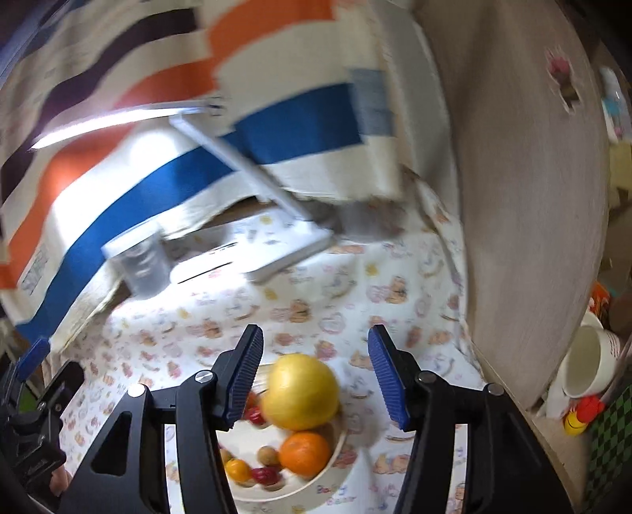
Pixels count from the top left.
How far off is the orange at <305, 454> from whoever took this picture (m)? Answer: around 0.173 metres
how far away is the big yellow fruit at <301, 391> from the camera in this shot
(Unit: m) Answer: around 0.205 metres
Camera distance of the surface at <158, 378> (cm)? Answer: around 33.7 centimetres
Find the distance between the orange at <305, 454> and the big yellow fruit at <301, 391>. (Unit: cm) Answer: around 6.4 centimetres
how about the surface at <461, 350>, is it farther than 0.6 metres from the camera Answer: no
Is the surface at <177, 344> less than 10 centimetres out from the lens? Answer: no
